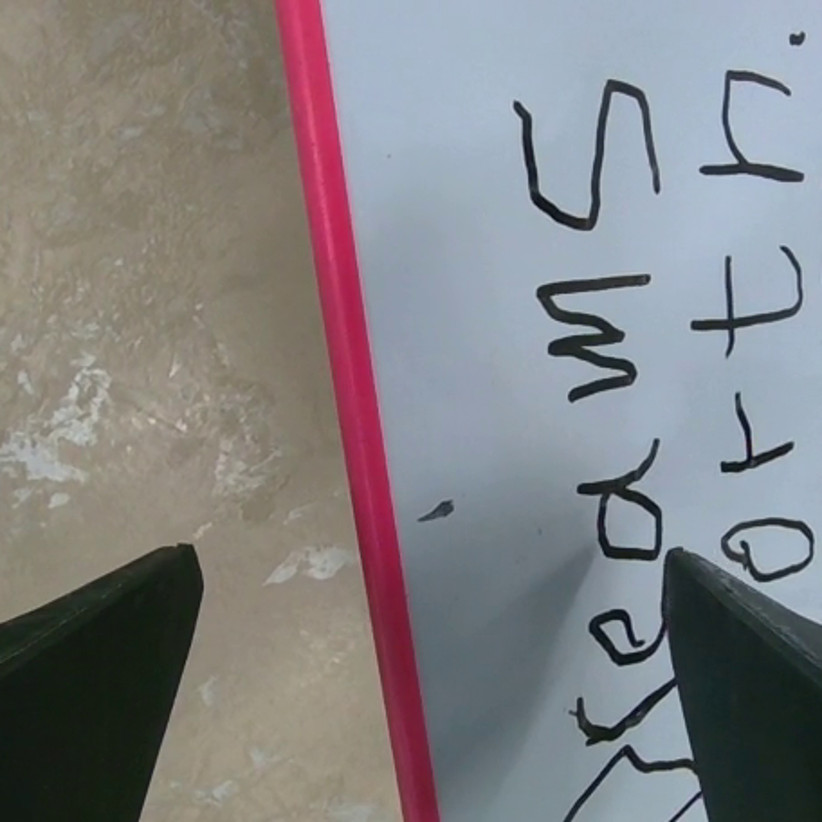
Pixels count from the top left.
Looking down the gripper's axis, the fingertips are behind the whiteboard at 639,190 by 71 mm.
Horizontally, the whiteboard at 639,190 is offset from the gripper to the right.
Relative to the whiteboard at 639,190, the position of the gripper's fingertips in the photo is lower.
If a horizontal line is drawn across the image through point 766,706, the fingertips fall above it.
